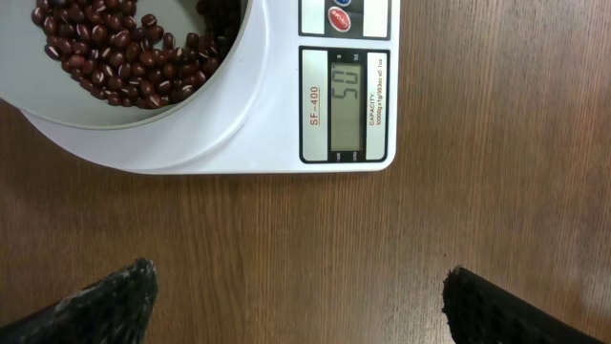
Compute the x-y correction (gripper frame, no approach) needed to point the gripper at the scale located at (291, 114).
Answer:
Left: 0.008 m and up: 0.023 m.
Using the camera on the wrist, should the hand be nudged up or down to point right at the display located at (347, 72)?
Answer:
Up.
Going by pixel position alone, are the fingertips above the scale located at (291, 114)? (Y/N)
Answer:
N.
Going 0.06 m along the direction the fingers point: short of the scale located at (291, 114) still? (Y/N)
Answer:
Y.
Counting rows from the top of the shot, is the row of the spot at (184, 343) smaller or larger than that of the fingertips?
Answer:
Larger.
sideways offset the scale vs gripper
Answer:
Left: 0.008 m.
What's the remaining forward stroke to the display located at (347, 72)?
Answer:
0.123 m.
